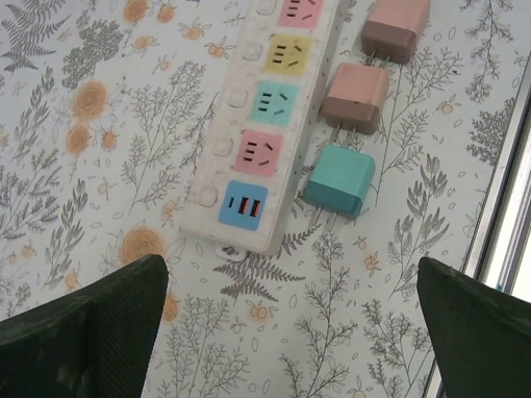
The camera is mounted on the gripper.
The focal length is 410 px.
Could you tell me whether the teal socket block at (339, 180) would fit into a gap 89mm wide? (Y/N)

Y.

Along the viewing direction, how far away is the teal socket block at (339, 180)? Report lengths in mm.

Around 298mm.

camera to the white power strip distance pls
Report lengths in mm.

Around 314mm.

